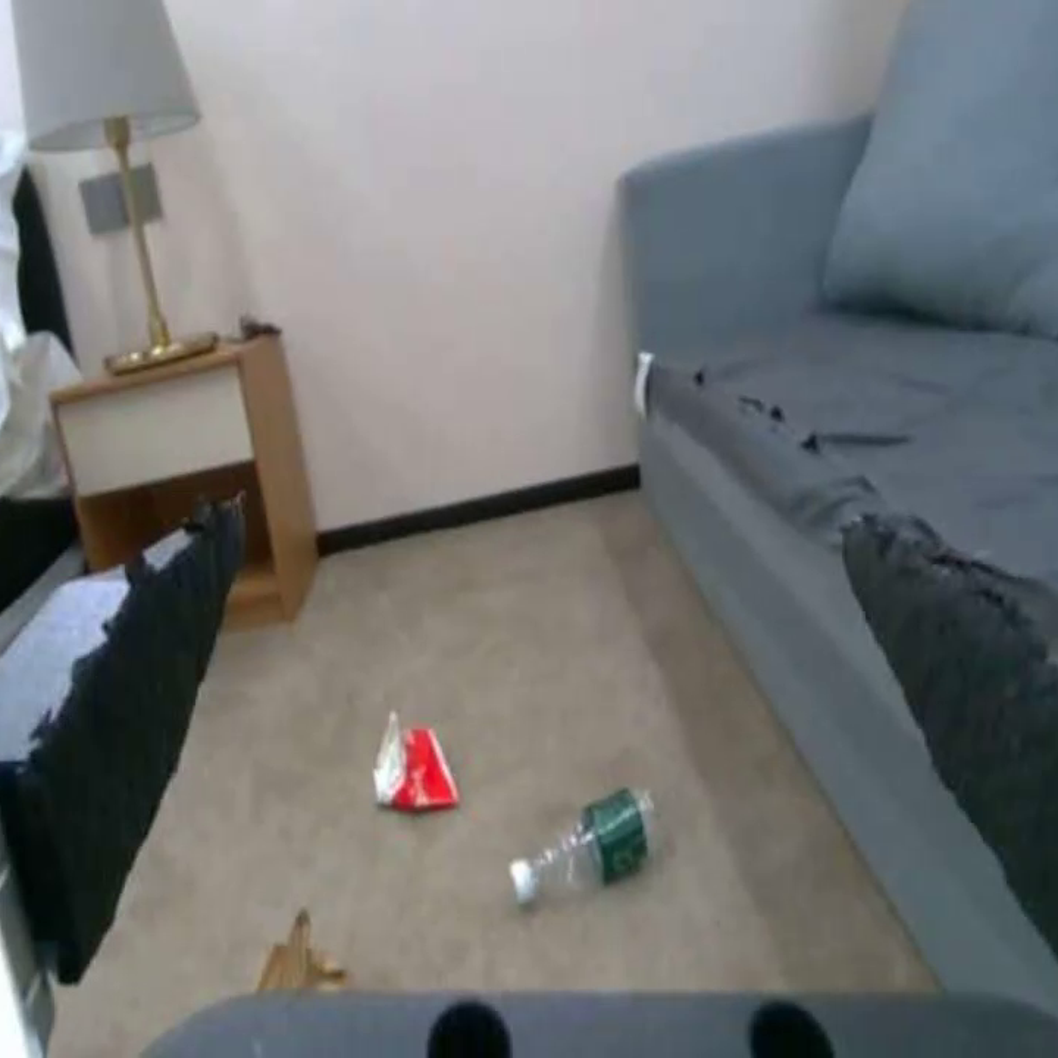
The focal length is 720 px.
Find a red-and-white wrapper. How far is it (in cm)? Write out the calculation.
Location: (412, 769)
Edge pixels: (376, 763), (445, 763)
Size in the image = 445 - 376 = 69 px
True size: about 9.9 cm
Distance from the camera = focal length * true size / size in the image = 720 * 9.9 / 69 = 103.3 cm
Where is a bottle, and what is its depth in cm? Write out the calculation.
Location: (607, 847)
Edge pixels: (514, 888), (653, 818)
Size in the image = sqrt((653 - 514)^2 + (888 - 818)^2) = 156 px
True size: about 16.5 cm
Distance from the camera = focal length * true size / size in the image = 720 * 16.5 / 156 = 76.2 cm
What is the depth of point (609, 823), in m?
0.771
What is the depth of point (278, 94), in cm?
160.9
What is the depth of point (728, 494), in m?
0.957
